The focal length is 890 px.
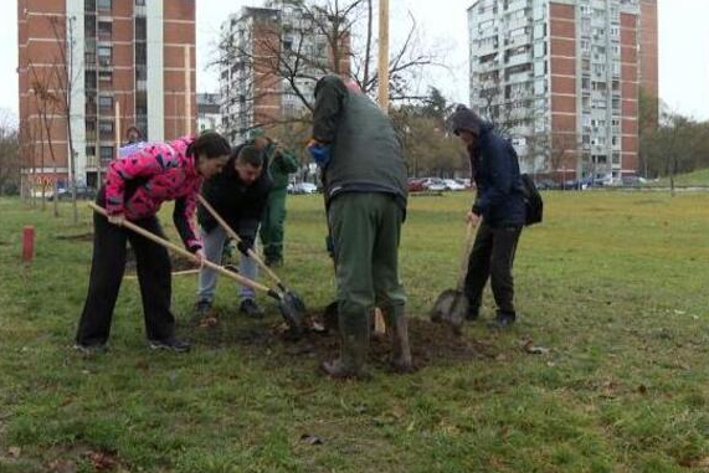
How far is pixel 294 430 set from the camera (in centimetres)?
436

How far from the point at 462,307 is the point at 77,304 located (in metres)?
3.52

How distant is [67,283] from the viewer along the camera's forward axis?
9.28 metres

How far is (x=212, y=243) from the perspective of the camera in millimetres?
7551

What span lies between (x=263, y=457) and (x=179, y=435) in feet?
1.72

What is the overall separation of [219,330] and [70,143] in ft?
59.0

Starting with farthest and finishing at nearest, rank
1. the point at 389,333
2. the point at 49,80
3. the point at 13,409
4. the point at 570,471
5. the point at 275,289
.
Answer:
1. the point at 49,80
2. the point at 275,289
3. the point at 389,333
4. the point at 13,409
5. the point at 570,471

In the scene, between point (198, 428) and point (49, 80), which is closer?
point (198, 428)

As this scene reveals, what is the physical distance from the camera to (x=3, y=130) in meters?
68.5

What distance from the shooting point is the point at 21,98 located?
7527 centimetres

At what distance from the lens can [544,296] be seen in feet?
29.6

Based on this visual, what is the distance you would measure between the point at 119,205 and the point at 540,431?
3.09 m

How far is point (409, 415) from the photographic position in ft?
15.1

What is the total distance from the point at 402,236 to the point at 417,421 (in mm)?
15323

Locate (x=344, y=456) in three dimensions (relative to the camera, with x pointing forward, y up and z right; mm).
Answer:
(4011, -996, -45)

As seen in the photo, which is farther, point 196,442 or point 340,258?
point 340,258

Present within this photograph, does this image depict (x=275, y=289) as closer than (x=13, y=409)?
No

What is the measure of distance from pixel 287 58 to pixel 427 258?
17.5m

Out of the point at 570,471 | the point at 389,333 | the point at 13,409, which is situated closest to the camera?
the point at 570,471

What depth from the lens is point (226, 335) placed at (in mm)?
6517

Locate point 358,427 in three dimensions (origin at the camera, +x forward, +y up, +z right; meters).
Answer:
(4.43, -0.96, 0.02)

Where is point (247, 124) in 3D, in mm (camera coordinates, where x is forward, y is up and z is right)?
(31729, 4007, -3829)

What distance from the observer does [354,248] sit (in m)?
5.15
